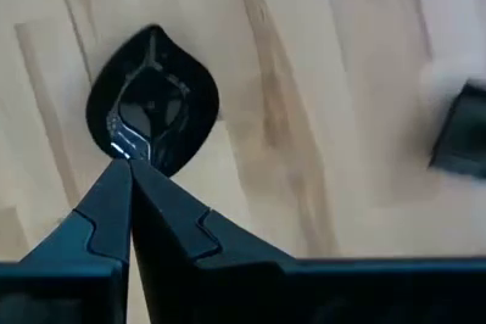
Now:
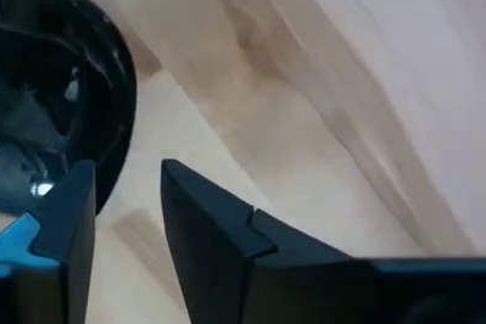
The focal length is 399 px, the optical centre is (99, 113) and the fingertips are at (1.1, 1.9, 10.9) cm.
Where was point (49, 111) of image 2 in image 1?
[150, 118]
